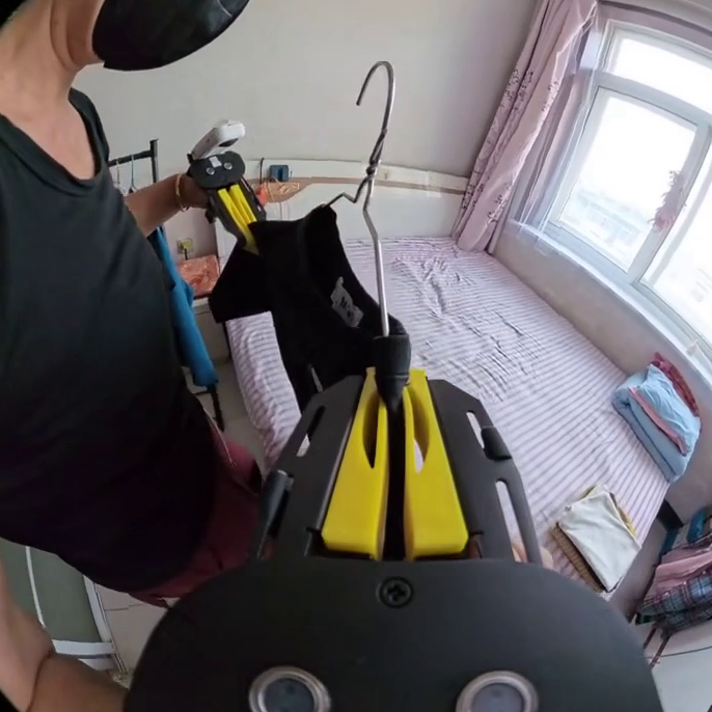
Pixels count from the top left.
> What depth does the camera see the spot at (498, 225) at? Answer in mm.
The camera is 2319 mm from the spot at (498, 225).
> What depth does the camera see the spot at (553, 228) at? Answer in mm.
The camera is 2078 mm from the spot at (553, 228).
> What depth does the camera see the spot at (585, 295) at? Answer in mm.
The camera is 1817 mm from the spot at (585, 295).
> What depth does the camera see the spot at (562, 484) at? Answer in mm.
The camera is 1024 mm from the spot at (562, 484).
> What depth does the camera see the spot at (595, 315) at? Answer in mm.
The camera is 1775 mm from the spot at (595, 315).
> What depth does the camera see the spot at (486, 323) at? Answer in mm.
The camera is 1775 mm from the spot at (486, 323).
